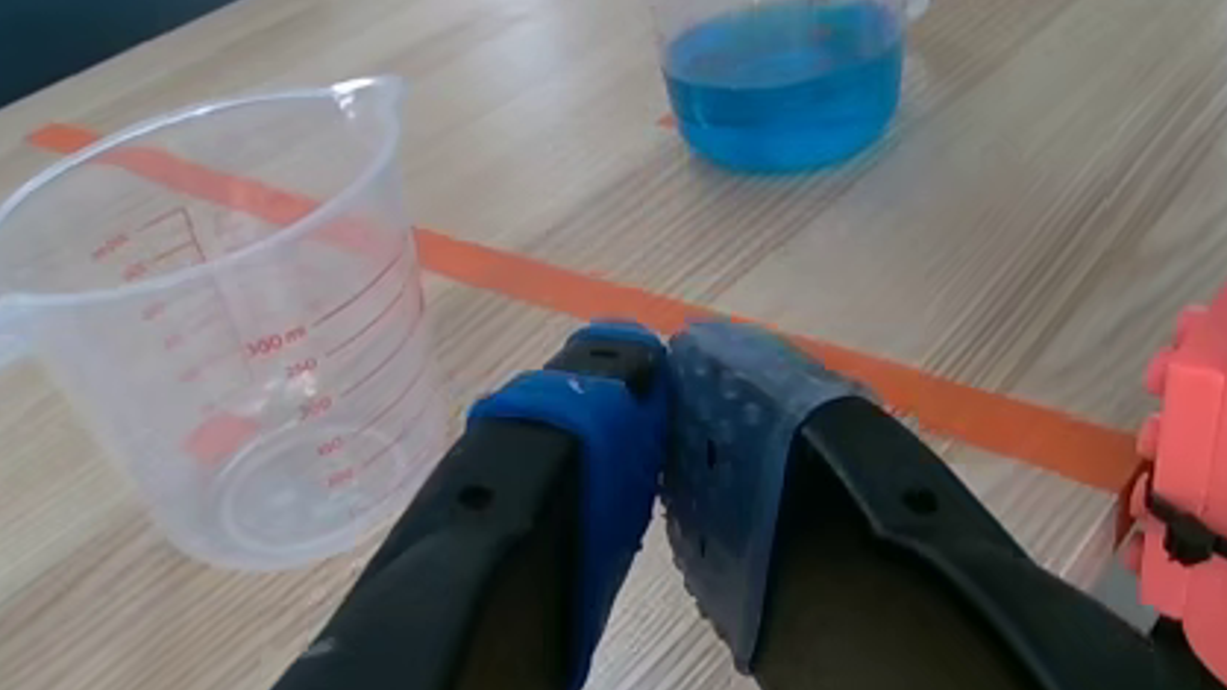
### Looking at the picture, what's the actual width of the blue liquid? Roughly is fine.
72 mm

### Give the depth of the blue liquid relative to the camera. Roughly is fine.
356 mm

